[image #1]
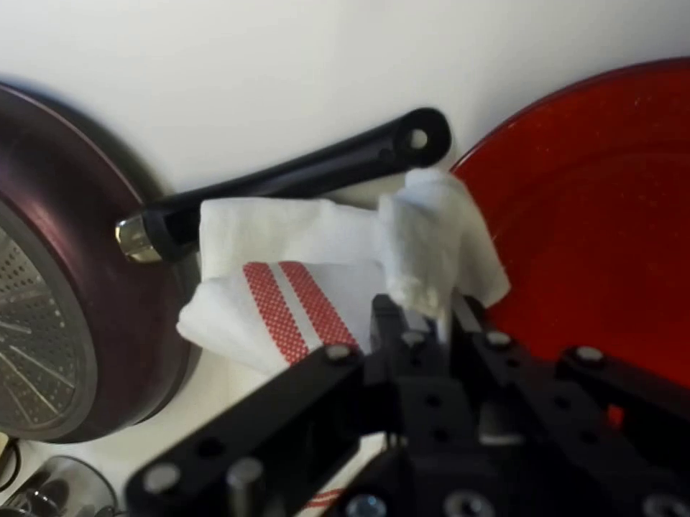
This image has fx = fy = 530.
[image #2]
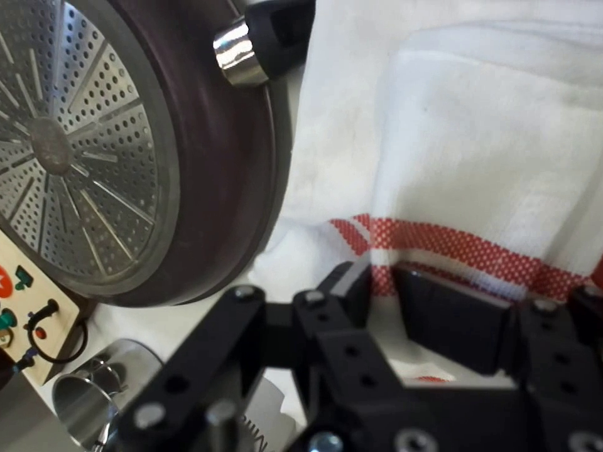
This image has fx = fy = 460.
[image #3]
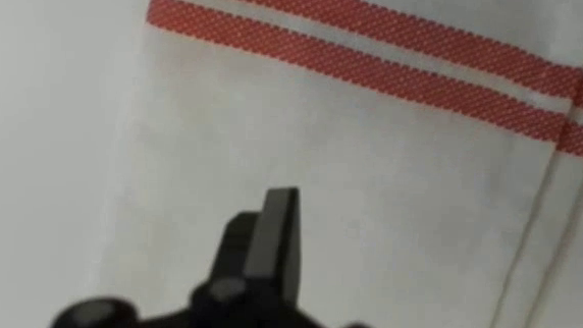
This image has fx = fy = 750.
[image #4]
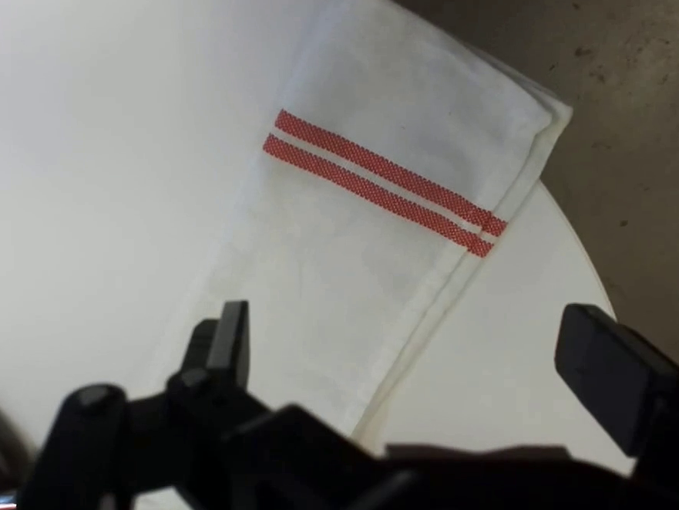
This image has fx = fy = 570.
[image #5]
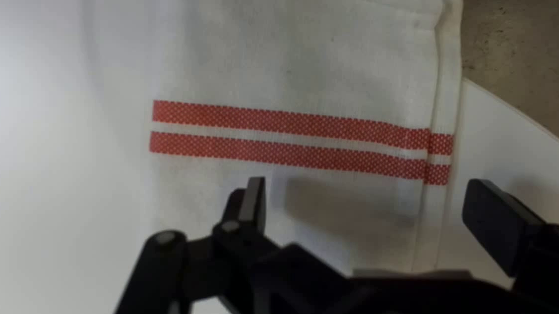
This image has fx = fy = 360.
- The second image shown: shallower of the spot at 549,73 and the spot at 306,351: spot at 306,351
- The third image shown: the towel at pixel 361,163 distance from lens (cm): 23.4
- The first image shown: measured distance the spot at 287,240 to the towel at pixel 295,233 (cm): 0.7
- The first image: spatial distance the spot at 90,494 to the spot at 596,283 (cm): 49.2
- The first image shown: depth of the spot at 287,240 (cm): 31.8
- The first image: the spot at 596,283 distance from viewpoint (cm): 30.2
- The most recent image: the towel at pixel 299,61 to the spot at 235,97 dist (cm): 3.5
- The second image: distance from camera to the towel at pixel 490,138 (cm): 14.3
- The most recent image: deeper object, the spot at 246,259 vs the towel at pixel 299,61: towel at pixel 299,61
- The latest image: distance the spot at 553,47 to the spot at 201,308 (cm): 110.3
